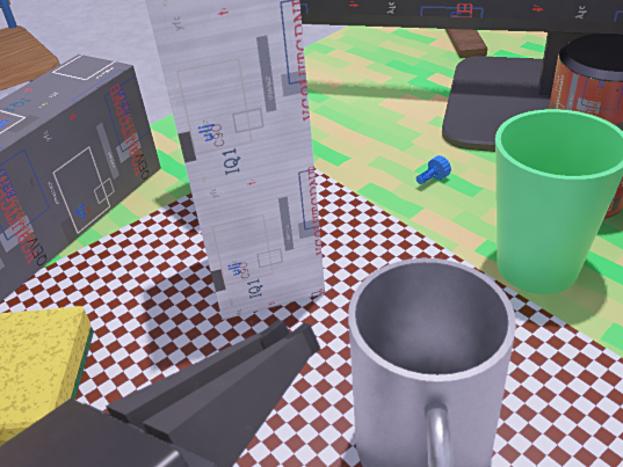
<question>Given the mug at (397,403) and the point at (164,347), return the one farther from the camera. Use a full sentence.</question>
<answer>In this photo, of the mug at (397,403) and the point at (164,347), the more distant one is the point at (164,347).</answer>
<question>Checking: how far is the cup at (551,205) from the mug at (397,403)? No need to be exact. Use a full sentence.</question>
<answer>In the real scene, the cup at (551,205) and the mug at (397,403) are separated by 17 cm, point to point.</answer>
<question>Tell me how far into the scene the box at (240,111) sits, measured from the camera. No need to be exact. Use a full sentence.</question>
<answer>The picture puts the box at (240,111) at a depth of 34 cm.</answer>
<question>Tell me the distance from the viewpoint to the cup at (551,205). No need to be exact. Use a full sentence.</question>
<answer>From where the picture was taken, the cup at (551,205) is about 38 cm away.</answer>
